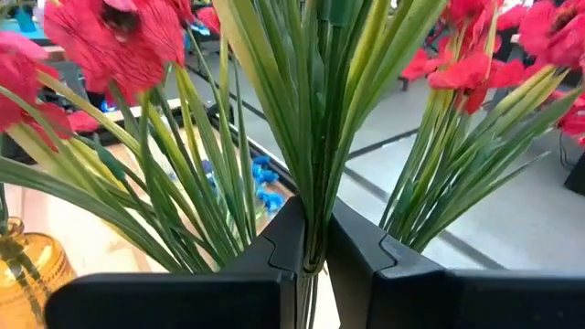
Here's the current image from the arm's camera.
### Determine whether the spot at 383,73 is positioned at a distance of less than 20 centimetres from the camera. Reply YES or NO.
YES

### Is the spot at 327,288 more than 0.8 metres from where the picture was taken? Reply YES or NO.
NO

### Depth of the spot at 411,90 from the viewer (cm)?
Somewhere near 365.3 centimetres.

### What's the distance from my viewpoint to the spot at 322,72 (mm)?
It's 89 millimetres away.

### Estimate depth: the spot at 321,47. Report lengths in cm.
Approximately 8.9 centimetres.

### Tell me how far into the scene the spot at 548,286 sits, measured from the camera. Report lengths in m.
Estimated at 0.034 metres.

